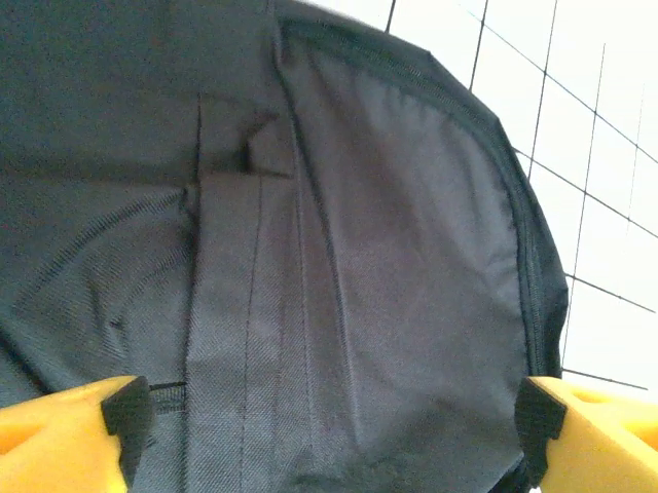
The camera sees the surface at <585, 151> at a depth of 46.3 centimetres.
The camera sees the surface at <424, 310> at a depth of 24.4 centimetres.
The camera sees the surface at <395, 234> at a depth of 23.3 centimetres.
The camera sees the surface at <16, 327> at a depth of 12.9 centimetres.
